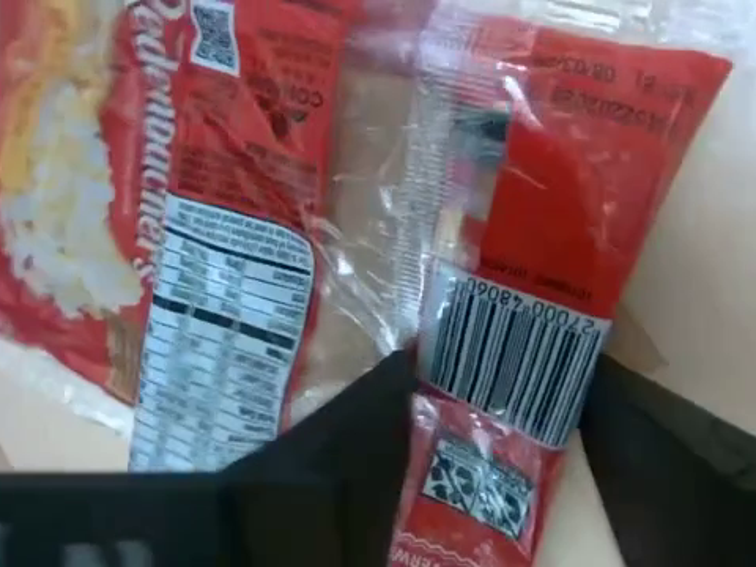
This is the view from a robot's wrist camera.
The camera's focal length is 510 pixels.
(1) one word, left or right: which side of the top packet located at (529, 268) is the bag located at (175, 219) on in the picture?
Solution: Left
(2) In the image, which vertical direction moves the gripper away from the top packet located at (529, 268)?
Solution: Down
